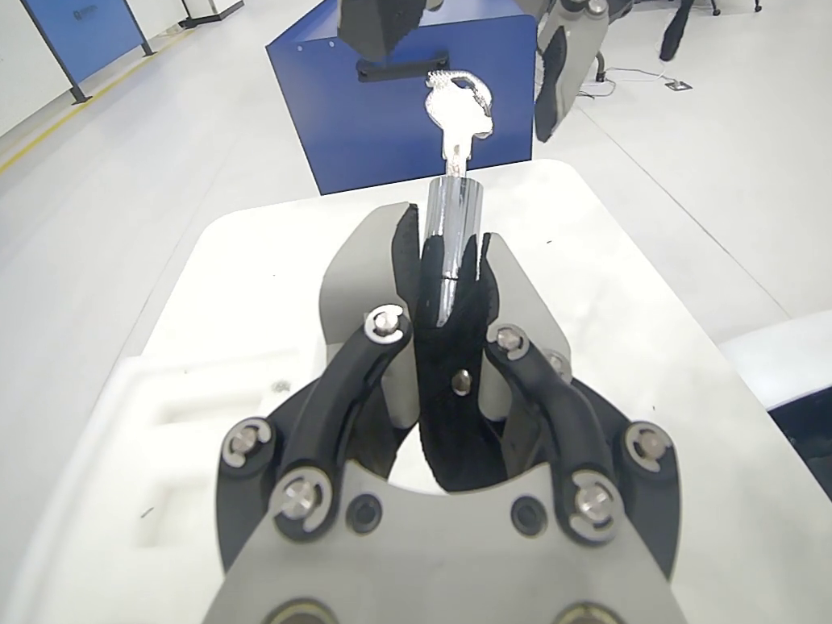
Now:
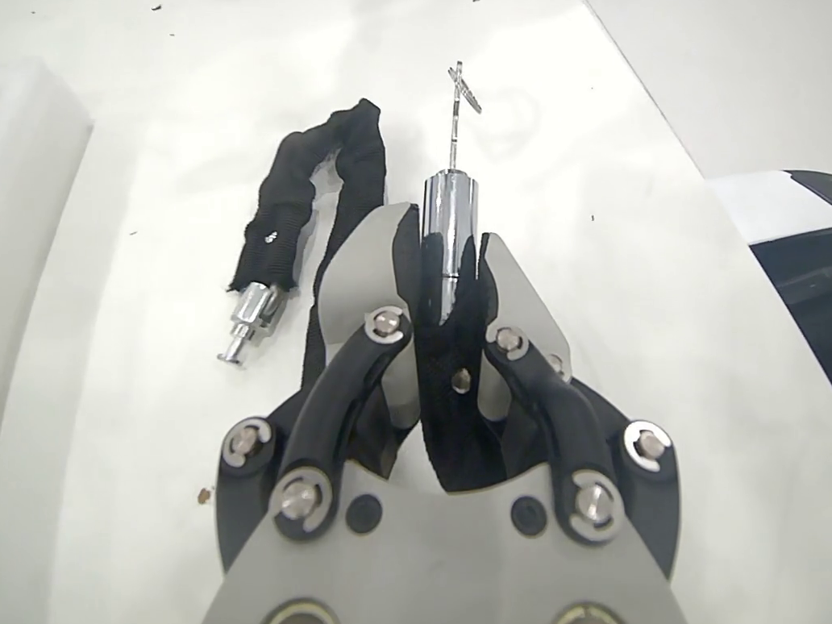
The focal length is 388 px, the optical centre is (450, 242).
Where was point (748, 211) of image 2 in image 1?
[817, 354]
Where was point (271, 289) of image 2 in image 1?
hidden
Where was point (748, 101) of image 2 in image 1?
[811, 223]
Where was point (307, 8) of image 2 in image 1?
hidden
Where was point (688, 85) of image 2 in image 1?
[746, 217]
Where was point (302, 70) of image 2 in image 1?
hidden
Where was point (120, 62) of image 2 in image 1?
hidden
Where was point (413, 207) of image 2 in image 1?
on the gripper
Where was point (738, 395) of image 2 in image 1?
[766, 537]
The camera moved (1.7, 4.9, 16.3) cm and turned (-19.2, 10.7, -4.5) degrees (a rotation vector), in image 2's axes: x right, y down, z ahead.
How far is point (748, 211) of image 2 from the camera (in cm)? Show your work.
Same point in image 1: (817, 354)
Lens distortion: too large to triangulate
Depth ≈ 57.8 cm
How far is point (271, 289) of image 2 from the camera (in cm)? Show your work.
Same point in image 1: hidden, so can't triangulate
Depth ≈ 17.0 cm
